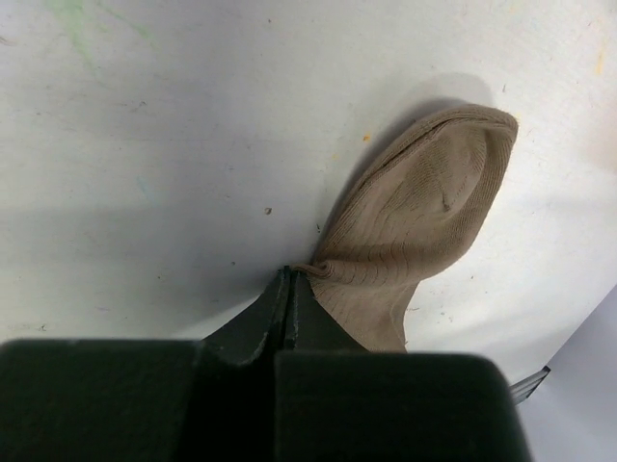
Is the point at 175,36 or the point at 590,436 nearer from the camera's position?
the point at 175,36

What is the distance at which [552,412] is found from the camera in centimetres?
63.5

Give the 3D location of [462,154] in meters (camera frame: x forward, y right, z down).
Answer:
(0.159, 0.066, -0.033)

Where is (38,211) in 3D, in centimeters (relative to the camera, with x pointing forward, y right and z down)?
(9.1, -6.6, -0.5)

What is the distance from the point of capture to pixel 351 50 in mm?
111

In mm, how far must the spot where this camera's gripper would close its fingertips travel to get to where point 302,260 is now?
8

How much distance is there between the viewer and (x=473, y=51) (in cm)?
13.6

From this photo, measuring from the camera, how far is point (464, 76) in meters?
0.141

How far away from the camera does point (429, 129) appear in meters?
0.141

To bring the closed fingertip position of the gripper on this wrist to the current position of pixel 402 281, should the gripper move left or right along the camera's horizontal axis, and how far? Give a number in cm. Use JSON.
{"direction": "right", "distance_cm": 5.2}

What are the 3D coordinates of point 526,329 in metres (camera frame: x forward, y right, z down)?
(0.406, 0.239, 0.105)

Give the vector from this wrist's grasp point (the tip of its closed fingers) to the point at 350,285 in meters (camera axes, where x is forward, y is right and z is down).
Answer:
(0.018, 0.025, 0.005)

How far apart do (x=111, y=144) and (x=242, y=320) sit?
54mm

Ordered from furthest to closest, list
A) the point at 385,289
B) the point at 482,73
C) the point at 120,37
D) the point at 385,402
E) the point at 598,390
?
1. the point at 598,390
2. the point at 385,289
3. the point at 482,73
4. the point at 120,37
5. the point at 385,402

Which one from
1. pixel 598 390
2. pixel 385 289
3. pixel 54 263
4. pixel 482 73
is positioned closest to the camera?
pixel 54 263

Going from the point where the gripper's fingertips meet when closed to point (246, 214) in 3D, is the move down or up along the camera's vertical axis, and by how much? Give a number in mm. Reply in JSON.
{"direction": "up", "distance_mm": 24}

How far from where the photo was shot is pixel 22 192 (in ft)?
0.287

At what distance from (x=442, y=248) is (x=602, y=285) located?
0.436 metres

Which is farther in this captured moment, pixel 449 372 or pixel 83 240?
pixel 83 240

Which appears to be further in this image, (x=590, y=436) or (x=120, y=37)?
(x=590, y=436)

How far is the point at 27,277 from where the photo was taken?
9.9 cm

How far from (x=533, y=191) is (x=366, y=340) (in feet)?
0.441

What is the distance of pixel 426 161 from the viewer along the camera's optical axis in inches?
5.99

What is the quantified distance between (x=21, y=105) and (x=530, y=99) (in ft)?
0.623

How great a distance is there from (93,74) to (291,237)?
8.1cm

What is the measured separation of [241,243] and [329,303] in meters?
0.058

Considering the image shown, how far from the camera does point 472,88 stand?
14.7 centimetres
